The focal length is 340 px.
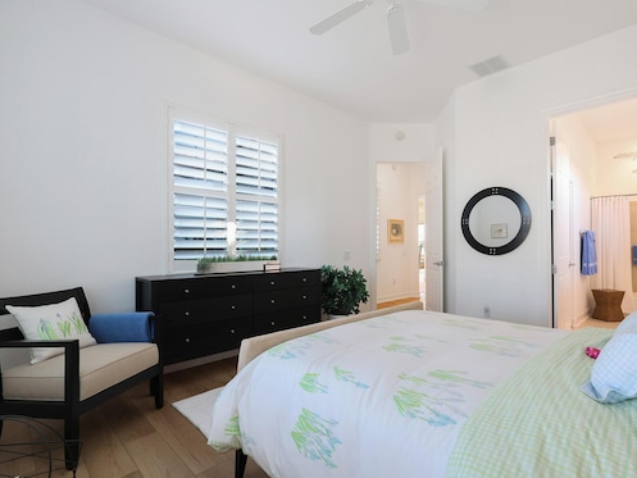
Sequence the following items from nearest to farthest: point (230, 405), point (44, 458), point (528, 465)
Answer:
point (528, 465), point (230, 405), point (44, 458)

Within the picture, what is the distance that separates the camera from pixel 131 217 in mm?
3062

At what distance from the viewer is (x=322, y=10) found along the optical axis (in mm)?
2744

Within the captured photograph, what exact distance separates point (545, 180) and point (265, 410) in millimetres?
3366

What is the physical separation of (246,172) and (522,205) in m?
2.95

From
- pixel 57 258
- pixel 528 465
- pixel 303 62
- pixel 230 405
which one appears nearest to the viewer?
pixel 528 465

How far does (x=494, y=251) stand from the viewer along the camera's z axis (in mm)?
3525

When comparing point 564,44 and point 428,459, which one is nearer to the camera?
point 428,459

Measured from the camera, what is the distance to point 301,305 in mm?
3623

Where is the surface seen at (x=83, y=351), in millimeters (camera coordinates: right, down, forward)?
(-1460, 716, 2283)

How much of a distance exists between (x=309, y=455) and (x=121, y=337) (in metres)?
1.92

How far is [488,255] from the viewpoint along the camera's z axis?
359 cm

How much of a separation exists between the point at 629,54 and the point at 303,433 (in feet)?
12.7

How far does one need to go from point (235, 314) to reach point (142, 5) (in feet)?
8.59

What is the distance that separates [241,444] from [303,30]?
10.2 ft

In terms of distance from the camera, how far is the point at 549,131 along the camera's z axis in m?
3.20

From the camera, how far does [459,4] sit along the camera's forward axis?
202cm

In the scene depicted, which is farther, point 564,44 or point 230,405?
point 564,44

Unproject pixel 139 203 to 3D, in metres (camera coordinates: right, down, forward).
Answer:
(-1.52, -0.30, 3.10)

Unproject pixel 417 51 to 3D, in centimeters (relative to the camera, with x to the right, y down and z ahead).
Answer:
(97, -180, 321)

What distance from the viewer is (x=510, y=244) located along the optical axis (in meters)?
3.41

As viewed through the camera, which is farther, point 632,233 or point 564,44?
point 632,233

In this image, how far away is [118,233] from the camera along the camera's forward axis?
3.00 meters
